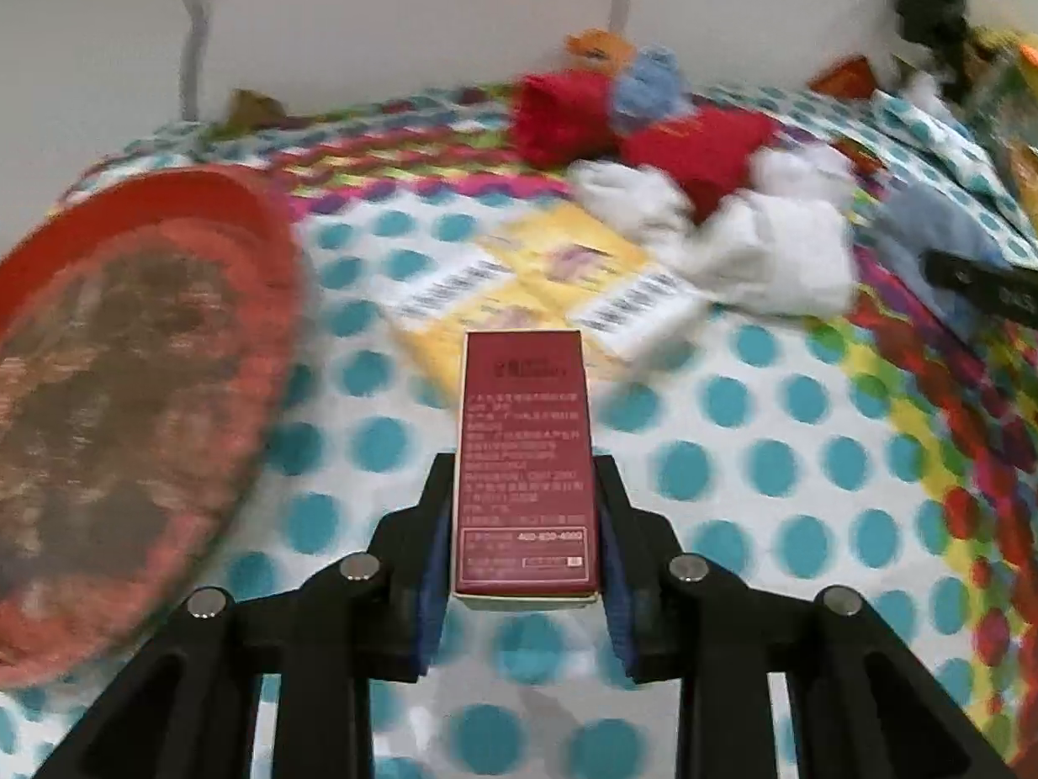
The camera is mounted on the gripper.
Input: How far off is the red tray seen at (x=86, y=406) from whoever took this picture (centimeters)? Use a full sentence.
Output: Seen from the camera, the red tray seen at (x=86, y=406) lies at a depth of 19.6 centimeters.
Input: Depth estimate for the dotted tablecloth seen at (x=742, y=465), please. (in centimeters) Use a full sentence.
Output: The estimated depth of the dotted tablecloth seen at (x=742, y=465) from the camera is 17.8 centimeters.
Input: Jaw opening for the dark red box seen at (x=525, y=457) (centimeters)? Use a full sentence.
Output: The width across the dark red box seen at (x=525, y=457) works out to 2.8 centimeters.
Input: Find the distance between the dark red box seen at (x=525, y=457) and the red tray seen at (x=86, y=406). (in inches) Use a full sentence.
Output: The distance of the dark red box seen at (x=525, y=457) from the red tray seen at (x=86, y=406) is about 9.7 inches.
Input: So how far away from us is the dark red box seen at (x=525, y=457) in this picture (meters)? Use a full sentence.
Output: The estimated depth of the dark red box seen at (x=525, y=457) from the camera is 0.103 meters.
